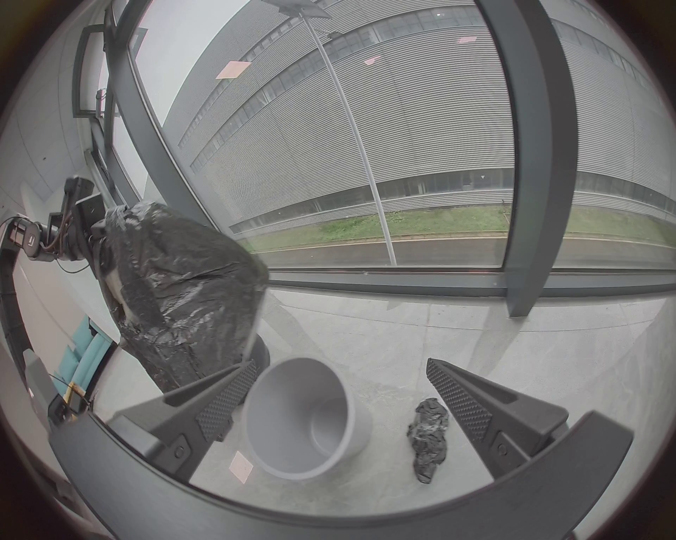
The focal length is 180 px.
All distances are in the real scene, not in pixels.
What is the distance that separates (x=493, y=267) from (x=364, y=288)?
48.4 centimetres

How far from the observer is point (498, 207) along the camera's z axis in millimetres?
386

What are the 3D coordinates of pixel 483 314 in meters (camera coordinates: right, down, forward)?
(0.455, 0.137, 0.471)

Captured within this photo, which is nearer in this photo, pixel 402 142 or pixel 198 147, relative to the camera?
pixel 402 142

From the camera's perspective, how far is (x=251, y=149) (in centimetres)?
56.7

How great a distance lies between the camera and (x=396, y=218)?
0.555m

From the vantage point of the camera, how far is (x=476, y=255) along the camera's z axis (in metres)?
0.517

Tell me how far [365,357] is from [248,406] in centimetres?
36.1

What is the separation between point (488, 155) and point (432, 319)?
0.494 metres

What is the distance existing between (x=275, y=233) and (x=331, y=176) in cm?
42.9

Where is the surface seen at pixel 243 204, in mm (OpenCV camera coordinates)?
(-448, -313, 787)

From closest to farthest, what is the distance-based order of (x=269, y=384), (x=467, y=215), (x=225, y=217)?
1. (x=269, y=384)
2. (x=467, y=215)
3. (x=225, y=217)

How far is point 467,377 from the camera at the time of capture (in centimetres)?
6.2

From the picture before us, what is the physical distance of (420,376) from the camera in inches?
16.83

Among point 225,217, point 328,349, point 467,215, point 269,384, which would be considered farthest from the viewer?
point 225,217

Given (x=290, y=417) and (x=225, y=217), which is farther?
(x=225, y=217)

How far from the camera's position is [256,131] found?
506 mm

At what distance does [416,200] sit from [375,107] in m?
0.276

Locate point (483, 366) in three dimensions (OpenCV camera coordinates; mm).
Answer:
(385, 253, 368)

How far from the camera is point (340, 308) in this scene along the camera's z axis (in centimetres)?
72.8

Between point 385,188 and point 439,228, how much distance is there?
0.687 feet

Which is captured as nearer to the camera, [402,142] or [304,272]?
[402,142]

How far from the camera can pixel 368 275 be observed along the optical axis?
0.747 m
